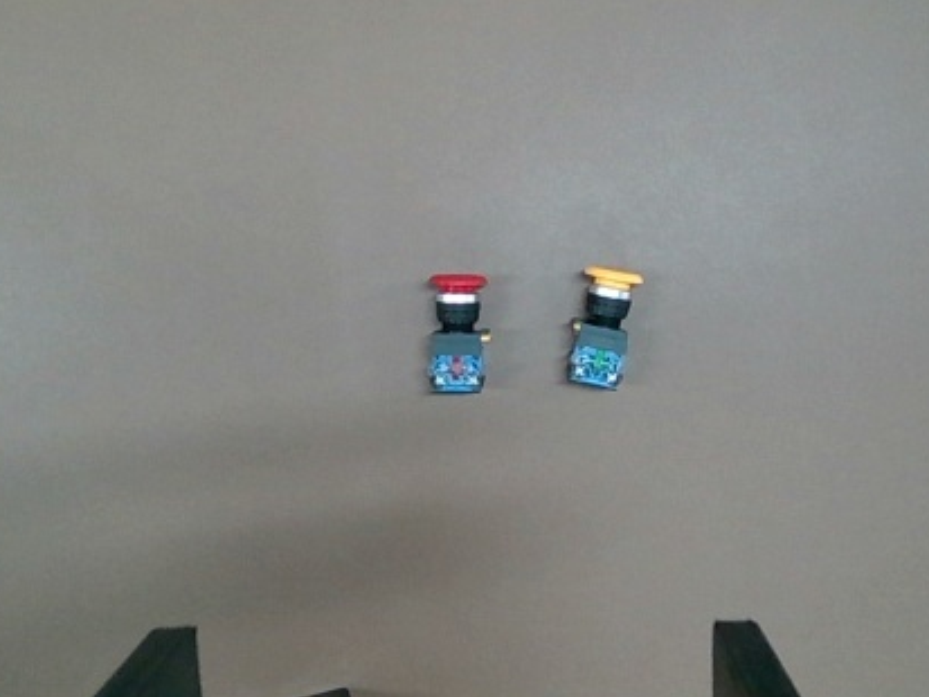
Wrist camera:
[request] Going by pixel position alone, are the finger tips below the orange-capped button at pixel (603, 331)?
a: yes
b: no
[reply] a
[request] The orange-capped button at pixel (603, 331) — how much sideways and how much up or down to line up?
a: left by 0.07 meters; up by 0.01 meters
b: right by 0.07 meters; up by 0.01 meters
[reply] b
